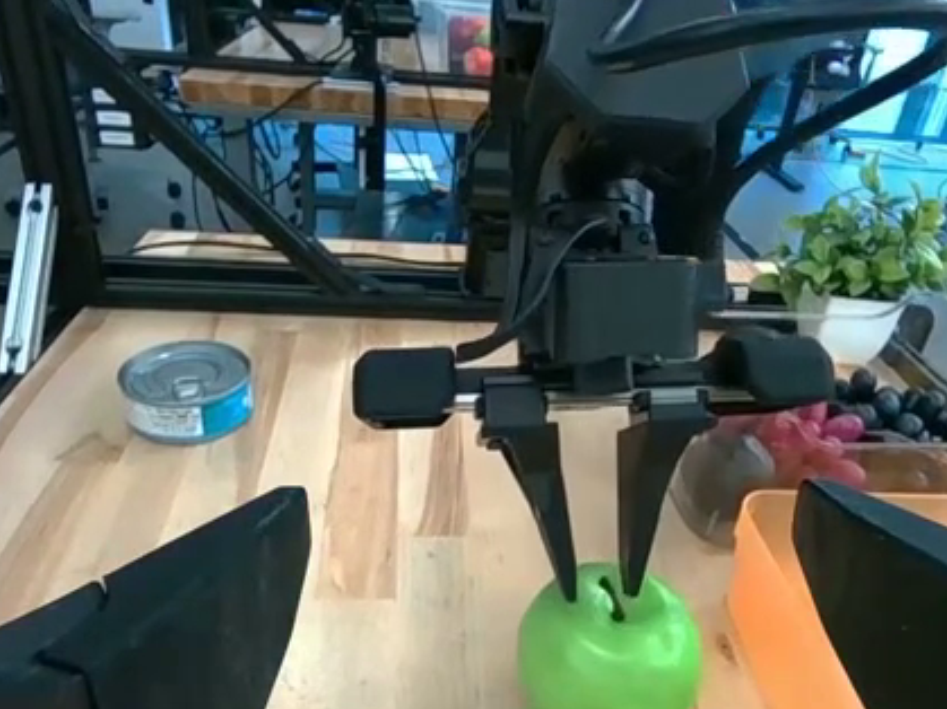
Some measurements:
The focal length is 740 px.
**Question:** For the green apple @ 611,655, what's the left/right correction for the gripper? I need it in centimetres. A rough figure will do. Digits only. Use signs: + is left.
**Answer:** -3

**Question:** From the hand camera, give the green apple @ 611,655's vertical offset from the gripper centerline. I need it in centimetres. A rough figure will do. Digits only. Use signs: + is down.
**Answer:** 14

**Question:** what's the side-to-side gap from the fingers to the can @ 184,380
I need it in centimetres. A rough figure will do. Digits only. Use signs: + is left.
**Answer:** 22

**Question:** how far ahead along the gripper direction is the can @ 184,380
I need it in centimetres. A rough figure will do. Digits only.
**Answer:** 37

**Question:** I need the approach-axis distance from the fingertips to the green apple @ 611,655. I need it in centimetres. A rough figure will do. Digits only.
**Answer:** 14

